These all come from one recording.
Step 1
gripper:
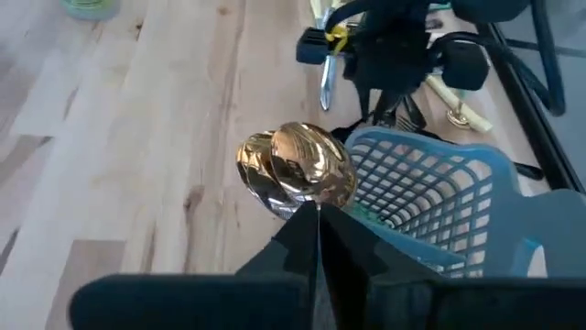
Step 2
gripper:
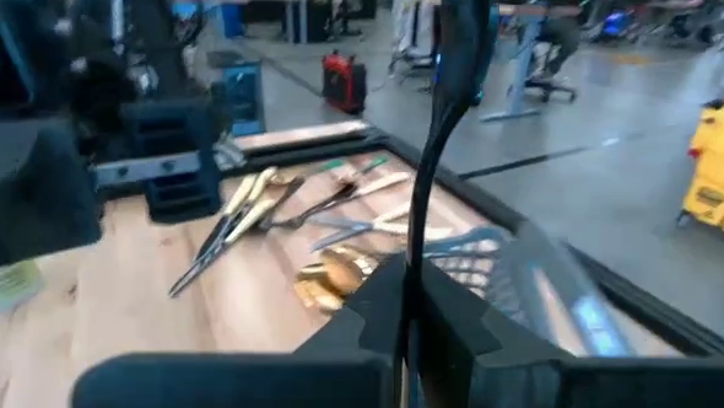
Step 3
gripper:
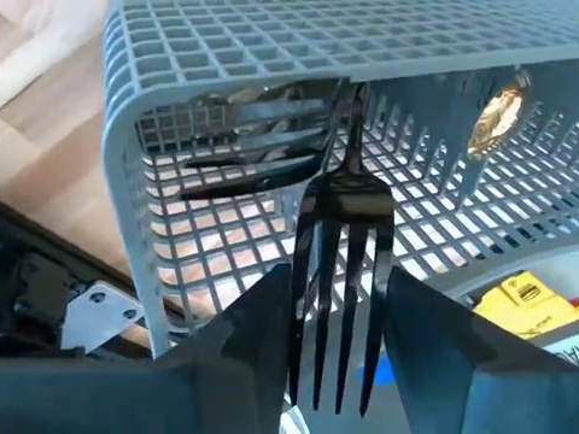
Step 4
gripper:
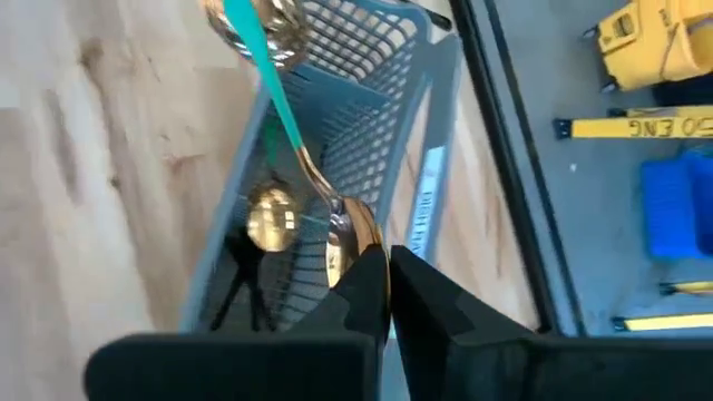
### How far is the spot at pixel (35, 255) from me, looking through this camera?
267 mm

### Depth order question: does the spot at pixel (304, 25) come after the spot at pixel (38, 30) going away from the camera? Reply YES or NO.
NO

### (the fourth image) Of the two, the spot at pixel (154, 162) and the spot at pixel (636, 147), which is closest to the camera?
the spot at pixel (154, 162)

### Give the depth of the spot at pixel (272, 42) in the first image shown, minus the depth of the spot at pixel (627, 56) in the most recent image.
-1425 mm

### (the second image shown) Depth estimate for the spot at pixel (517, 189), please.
2256 mm

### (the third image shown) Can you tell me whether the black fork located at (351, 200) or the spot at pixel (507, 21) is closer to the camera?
the black fork located at (351, 200)

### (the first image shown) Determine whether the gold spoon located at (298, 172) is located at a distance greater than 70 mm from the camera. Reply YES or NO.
YES

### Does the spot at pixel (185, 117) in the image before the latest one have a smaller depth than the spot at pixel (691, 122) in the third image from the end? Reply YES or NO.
YES

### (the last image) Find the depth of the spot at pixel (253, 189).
230 mm

